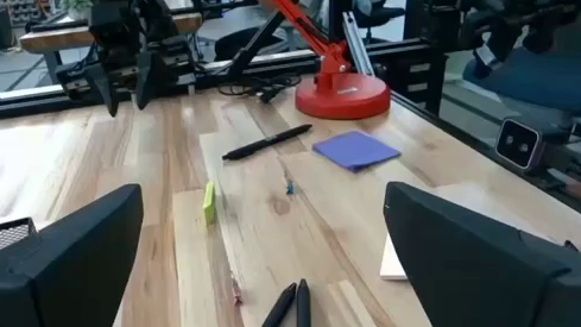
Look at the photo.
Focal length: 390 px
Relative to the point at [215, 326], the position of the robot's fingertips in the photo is higher.
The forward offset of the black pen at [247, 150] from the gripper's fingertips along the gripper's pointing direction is 37.0 cm.
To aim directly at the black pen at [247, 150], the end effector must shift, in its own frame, down.
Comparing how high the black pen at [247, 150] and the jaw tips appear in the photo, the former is higher.
